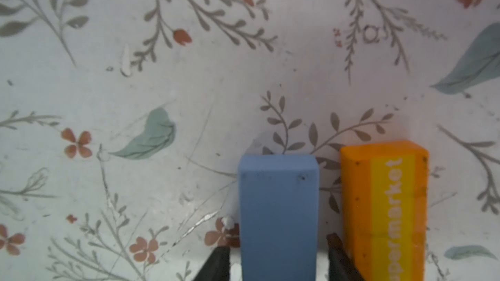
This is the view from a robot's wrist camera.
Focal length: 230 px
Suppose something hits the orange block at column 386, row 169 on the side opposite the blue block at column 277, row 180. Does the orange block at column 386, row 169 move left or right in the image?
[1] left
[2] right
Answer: 1
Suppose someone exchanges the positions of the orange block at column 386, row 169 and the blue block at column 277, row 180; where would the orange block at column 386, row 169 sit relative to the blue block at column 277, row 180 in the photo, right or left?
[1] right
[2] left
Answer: 2
